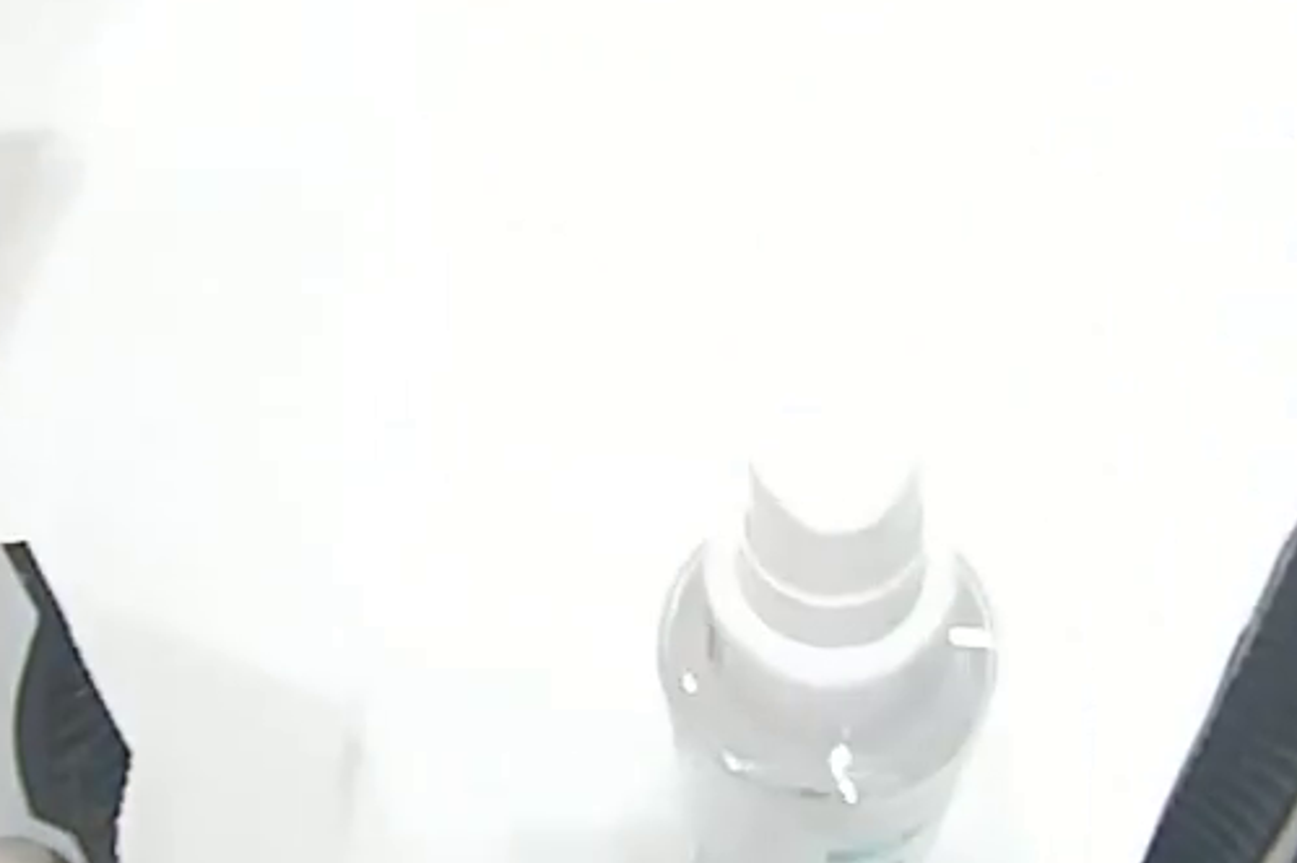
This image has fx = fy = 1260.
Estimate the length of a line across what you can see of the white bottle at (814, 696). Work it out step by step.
True size ~ 3.6 cm
Edge pixels: (666, 696), (988, 696)
Apparent size = 988 - 666 = 322 px
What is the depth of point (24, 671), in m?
0.10
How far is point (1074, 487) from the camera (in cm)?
25.3
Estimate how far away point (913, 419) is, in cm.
26.2
